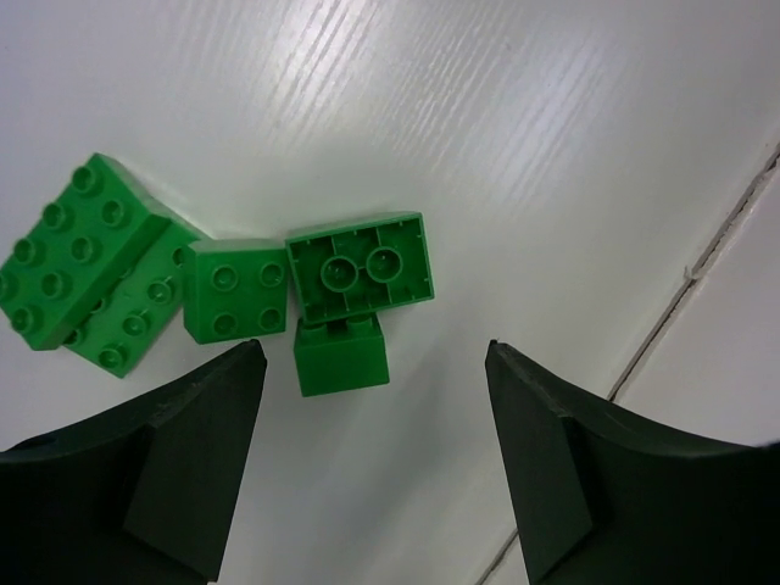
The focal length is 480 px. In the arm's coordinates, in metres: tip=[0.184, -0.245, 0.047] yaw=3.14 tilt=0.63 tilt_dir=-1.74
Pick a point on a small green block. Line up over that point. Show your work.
Small green block: pixel (343, 358)
Spot straight below the gripper: (369, 336)
Gap right in the image ~ -0.009 m
Gap up in the image ~ -0.007 m
Image right, in the arm's axes = (cos(yaw), sin(yaw)) = (cos(3.14), sin(3.14)) = (-1.000, 0.002)
Image up, in the arm's axes = (-sin(yaw), cos(yaw)) = (-0.002, -1.000)
Move = gap right * image right + gap up * image up = -0.009 * (-1.000, 0.002) + (-0.007) * (-0.002, -1.000) = (0.009, 0.007) m
Goal = tip + move = (0.184, -0.245) + (0.009, 0.007) = (0.193, -0.238) m
Length of the move = sqrt(0.009**2 + 0.007**2) = 0.011 m
Lined up already (within 0.02 m)? 0.011 < 0.02, so yes
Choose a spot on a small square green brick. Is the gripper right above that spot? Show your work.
Small square green brick: pixel (235, 290)
Spot straight below the gripper: (369, 336)
Gap right in the image ~ -0.043 m
Gap up in the image ~ 0.018 m
Image right, in the arm's axes = (cos(yaw), sin(yaw)) = (cos(3.14), sin(3.14)) = (-1.000, 0.002)
Image up, in the arm's axes = (-sin(yaw), cos(yaw)) = (-0.002, -1.000)
Move = gap right * image right + gap up * image up = -0.043 * (-1.000, 0.002) + 0.018 * (-0.002, -1.000) = (0.043, -0.018) m
Goal = tip + move = (0.184, -0.245) + (0.043, -0.018) = (0.227, -0.263) m
Length of the move = sqrt(0.043**2 + (-0.018)**2) = 0.047 m
Lined up (within 0.02 m)? 0.047 >= 0.02, so no
